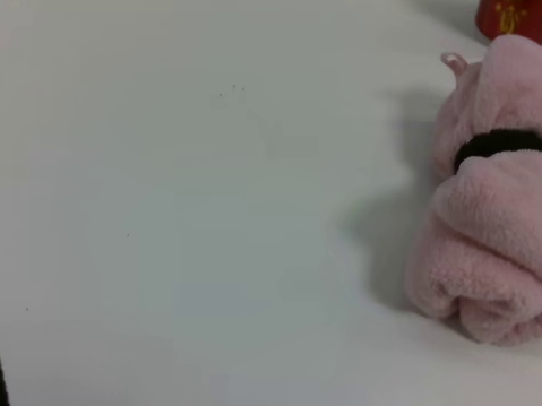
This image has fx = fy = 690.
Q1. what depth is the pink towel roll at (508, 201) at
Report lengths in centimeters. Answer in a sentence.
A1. The pink towel roll at (508, 201) lies at roughly 33 centimeters from the camera.

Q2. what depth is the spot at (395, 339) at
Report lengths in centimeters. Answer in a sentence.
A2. The spot at (395, 339) lies at roughly 39 centimeters from the camera.

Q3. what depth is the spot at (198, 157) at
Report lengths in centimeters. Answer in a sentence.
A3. The spot at (198, 157) lies at roughly 48 centimeters from the camera.

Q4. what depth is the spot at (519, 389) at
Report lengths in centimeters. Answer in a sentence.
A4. The spot at (519, 389) lies at roughly 37 centimeters from the camera.

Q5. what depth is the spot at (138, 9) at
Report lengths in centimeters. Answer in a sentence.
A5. The spot at (138, 9) lies at roughly 59 centimeters from the camera.

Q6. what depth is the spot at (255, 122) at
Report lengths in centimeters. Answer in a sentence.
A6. The spot at (255, 122) lies at roughly 50 centimeters from the camera.

